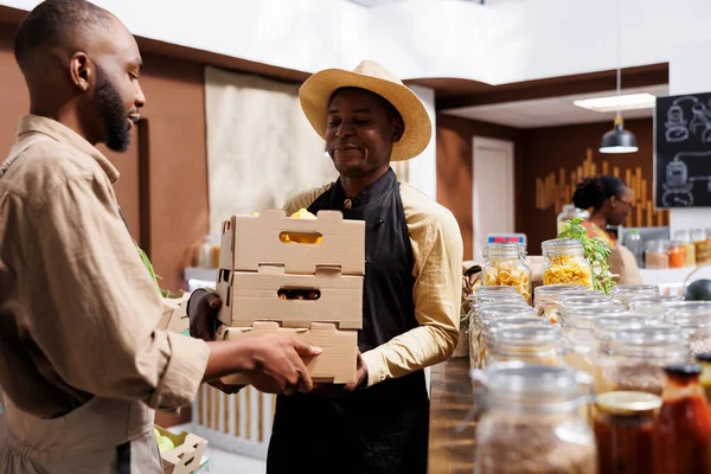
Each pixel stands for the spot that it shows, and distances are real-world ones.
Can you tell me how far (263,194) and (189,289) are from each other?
106cm

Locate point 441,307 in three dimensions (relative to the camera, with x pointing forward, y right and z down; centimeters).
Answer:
(177, 22, 18)

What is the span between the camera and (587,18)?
20.1ft

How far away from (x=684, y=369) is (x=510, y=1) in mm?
6416

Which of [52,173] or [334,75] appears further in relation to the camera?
[334,75]

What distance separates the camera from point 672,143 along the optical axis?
5910mm

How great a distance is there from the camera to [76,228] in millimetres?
1107

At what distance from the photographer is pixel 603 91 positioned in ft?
21.8

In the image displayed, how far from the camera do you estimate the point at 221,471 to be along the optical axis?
3.89 m

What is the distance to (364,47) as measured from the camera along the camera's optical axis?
21.2 feet

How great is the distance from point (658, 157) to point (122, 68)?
5544 millimetres

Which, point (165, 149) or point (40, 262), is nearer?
point (40, 262)

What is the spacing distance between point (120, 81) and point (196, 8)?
3.88 m

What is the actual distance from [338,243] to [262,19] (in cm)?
438

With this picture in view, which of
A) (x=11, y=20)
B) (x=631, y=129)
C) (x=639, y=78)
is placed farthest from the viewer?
(x=631, y=129)

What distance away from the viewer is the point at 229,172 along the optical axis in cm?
563

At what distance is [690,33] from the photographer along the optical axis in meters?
5.65

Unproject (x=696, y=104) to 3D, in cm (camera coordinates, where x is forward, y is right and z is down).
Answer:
(566, 273, -106)

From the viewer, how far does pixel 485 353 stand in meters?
1.30

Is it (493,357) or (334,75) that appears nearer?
(493,357)

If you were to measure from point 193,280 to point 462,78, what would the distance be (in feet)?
10.6

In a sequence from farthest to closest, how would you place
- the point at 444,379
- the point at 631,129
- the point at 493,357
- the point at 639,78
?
the point at 631,129, the point at 639,78, the point at 444,379, the point at 493,357

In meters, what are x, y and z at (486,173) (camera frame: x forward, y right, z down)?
(8.95, 1.66, -0.80)
